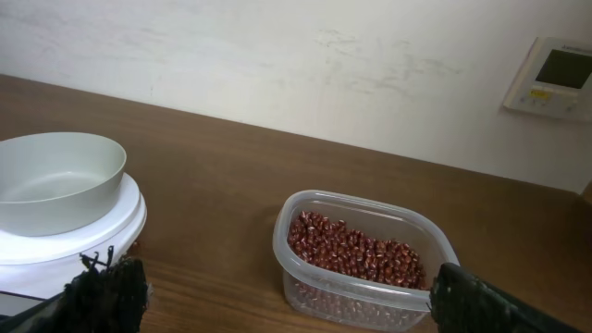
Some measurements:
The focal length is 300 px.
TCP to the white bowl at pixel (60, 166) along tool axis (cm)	21.1
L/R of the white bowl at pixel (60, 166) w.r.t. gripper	left
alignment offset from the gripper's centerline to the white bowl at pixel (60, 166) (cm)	left: 24.7, down: 6.0
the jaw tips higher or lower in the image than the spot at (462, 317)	higher
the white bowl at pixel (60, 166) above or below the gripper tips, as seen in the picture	above
